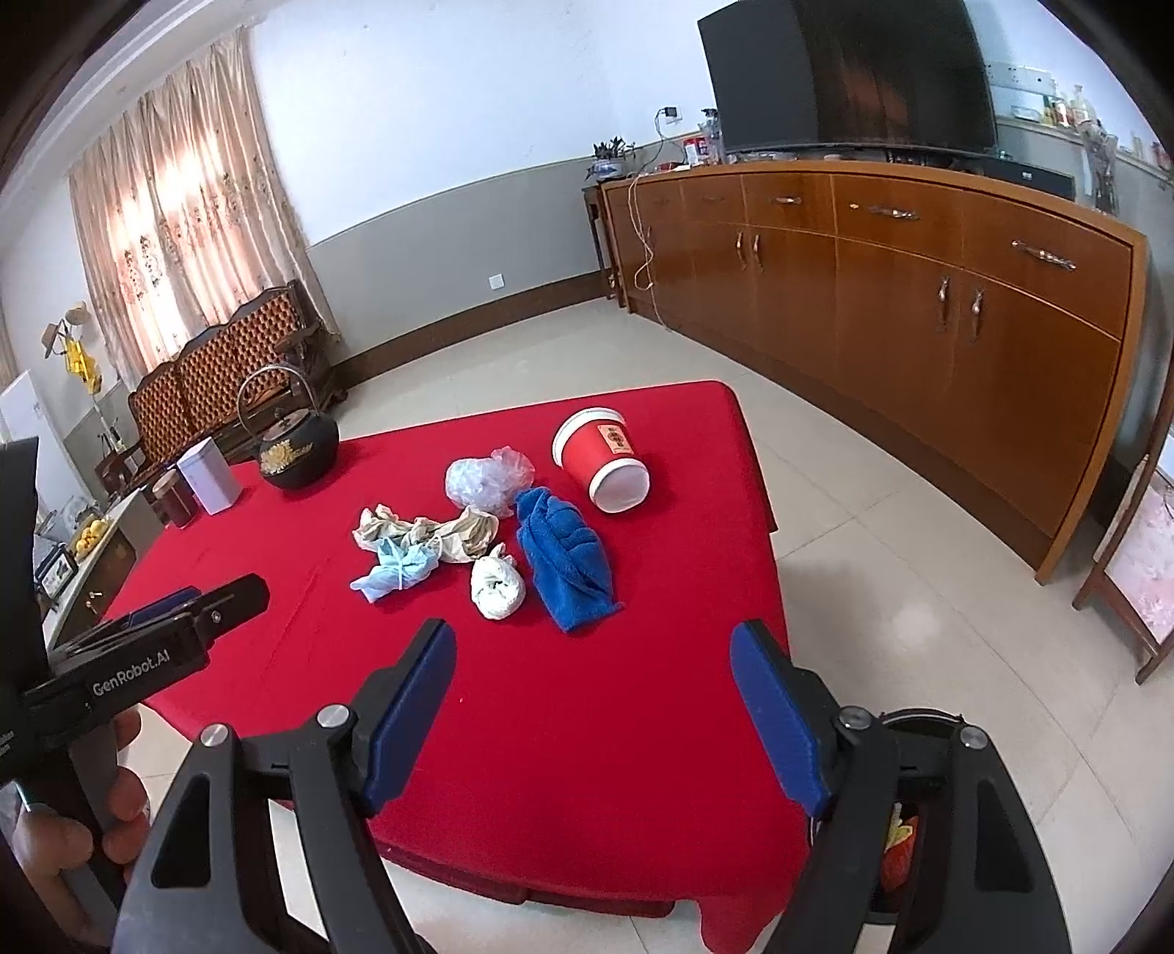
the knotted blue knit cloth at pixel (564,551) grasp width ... 5.4 cm
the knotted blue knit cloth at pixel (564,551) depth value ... 32.1 cm
